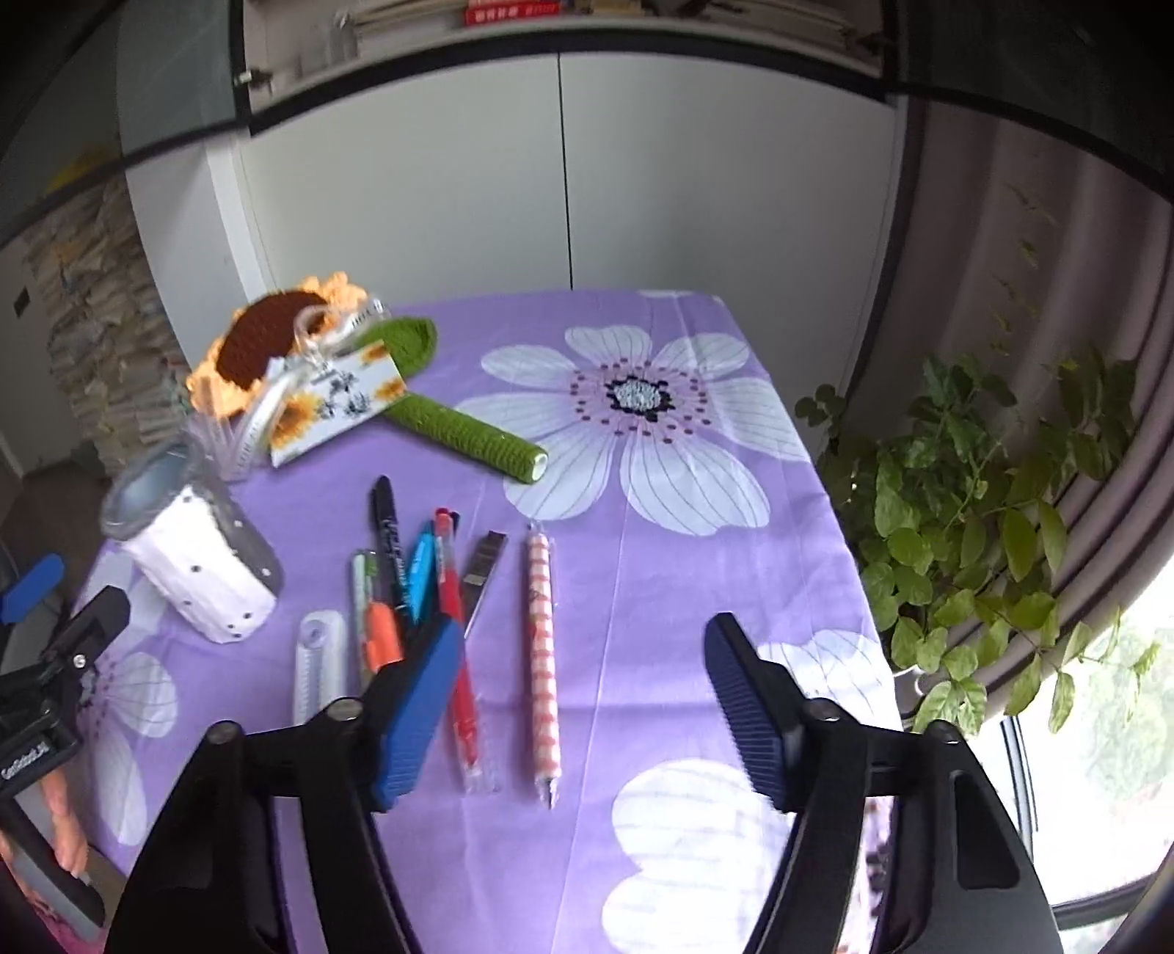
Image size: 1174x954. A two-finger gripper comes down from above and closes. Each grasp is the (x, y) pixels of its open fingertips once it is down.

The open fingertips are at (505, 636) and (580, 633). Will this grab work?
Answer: Yes

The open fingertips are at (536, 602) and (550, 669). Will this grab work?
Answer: No

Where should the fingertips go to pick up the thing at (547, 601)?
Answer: [[507, 649], [579, 645]]

